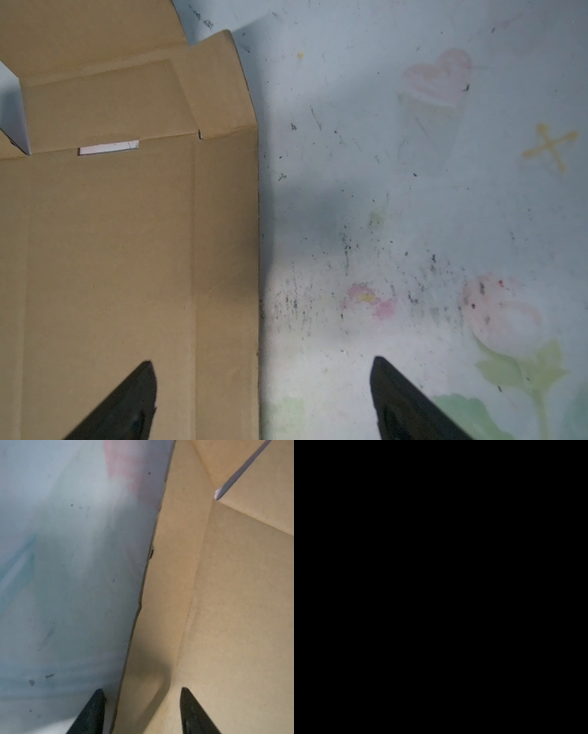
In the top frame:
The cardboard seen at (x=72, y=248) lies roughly 7.5 in from the fingertips.
